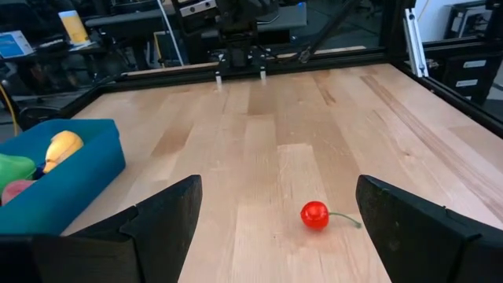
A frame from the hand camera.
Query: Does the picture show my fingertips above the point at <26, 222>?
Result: Yes.
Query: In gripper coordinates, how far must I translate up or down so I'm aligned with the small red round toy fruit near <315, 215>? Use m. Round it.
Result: Down by 0.08 meters.
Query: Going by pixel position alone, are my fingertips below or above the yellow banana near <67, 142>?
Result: Below.
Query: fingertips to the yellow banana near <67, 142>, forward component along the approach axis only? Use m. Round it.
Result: 0.21 meters.
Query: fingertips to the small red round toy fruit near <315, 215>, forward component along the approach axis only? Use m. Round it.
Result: 0.09 meters.
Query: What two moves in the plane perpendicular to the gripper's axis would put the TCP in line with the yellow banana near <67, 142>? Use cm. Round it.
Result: Left by 25 centimeters / down by 5 centimeters.
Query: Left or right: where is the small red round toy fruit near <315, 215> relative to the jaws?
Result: Right.
